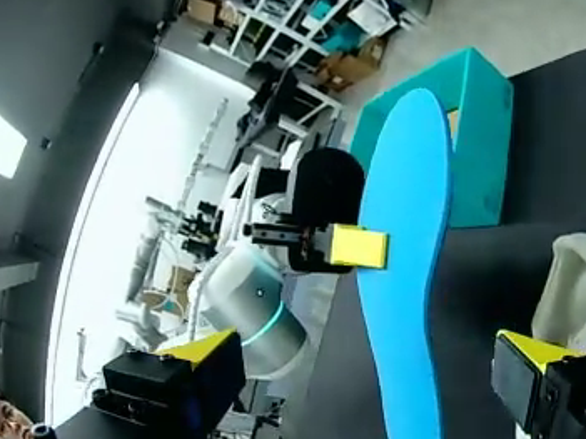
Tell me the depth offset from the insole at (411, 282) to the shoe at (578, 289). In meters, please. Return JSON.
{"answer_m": 0.131}

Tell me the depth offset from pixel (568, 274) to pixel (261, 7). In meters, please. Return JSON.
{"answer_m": 3.159}

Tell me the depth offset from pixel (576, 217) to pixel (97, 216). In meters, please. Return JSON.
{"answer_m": 3.867}

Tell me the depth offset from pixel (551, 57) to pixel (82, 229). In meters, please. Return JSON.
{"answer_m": 2.842}

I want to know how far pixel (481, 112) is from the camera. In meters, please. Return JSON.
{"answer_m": 0.500}

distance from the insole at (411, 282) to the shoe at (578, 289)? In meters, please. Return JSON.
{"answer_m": 0.308}

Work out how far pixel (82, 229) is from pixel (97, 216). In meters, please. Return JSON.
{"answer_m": 0.285}

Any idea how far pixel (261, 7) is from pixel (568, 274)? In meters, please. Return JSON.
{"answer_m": 4.072}

